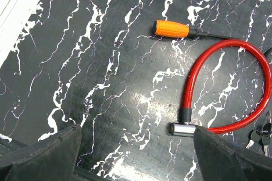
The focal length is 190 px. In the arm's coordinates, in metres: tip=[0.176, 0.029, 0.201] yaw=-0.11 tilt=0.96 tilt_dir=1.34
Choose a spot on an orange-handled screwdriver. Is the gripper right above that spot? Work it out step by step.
Orange-handled screwdriver: pixel (172, 29)
Spot straight below the gripper: (119, 124)
Offset right in the image ≈ 0.089 m
Offset up in the image ≈ 0.170 m
Image right, in the arm's axes = (cos(yaw), sin(yaw)) = (cos(-0.11), sin(-0.11)) = (0.994, -0.110)
Image up, in the arm's axes = (-sin(yaw), cos(yaw)) = (0.110, 0.994)
Move = offset right × image right + offset up × image up = 0.089 × (0.994, -0.110) + 0.170 × (0.110, 0.994) = (0.107, 0.159) m
Target = tip + move = (0.176, 0.029) + (0.107, 0.159) = (0.283, 0.188) m
Length of the move = √(0.107² + 0.159²) = 0.192 m
Lined up (within 0.02 m)? 0.192 ≥ 0.02, so no
